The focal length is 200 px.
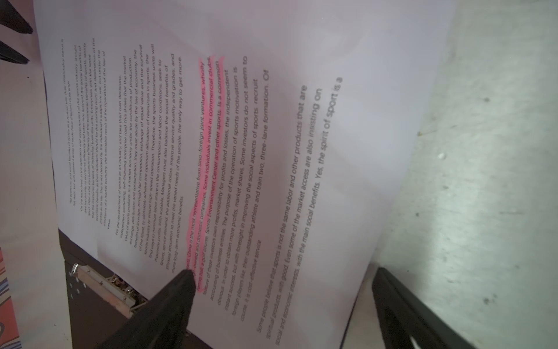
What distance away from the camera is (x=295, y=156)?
0.101m

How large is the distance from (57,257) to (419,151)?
38.6 centimetres

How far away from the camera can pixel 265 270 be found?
0.120 meters

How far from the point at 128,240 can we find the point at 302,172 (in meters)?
0.170

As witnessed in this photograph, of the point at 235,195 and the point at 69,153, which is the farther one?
the point at 69,153

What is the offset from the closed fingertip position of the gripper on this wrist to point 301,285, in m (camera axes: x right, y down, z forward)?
(0.013, 0.010, 0.017)

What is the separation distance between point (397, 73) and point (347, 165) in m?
0.040

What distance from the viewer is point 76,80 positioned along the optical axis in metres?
0.166

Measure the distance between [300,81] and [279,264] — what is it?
9.5cm

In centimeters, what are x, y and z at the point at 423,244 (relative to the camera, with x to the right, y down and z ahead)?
(6.4, 3.0, 8.6)

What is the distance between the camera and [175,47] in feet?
0.391

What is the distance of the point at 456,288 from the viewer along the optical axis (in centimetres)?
8.4

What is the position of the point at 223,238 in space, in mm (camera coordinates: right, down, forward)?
(-37, 41, 129)

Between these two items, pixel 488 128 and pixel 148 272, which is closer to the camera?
pixel 488 128

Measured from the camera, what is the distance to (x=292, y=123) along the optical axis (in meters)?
0.098

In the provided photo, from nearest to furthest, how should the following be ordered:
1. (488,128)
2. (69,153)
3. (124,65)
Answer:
(488,128) < (124,65) < (69,153)

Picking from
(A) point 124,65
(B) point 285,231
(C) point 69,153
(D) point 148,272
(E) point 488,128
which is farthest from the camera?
(C) point 69,153

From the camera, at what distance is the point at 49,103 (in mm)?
190

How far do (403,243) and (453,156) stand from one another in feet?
0.132

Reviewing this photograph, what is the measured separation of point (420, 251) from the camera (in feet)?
0.286

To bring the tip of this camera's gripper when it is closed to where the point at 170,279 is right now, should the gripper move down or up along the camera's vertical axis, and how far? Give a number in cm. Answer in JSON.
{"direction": "down", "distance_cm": 2.9}

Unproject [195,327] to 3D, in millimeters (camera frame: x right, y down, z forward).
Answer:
(-67, 115, 154)

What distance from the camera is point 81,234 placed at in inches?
8.03

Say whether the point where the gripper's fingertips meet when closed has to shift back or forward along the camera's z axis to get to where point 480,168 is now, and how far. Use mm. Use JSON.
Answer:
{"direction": "back", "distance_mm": 19}

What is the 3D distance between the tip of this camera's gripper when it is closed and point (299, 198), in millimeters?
40

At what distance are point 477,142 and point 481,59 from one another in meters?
0.028

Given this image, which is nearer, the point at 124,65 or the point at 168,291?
the point at 168,291
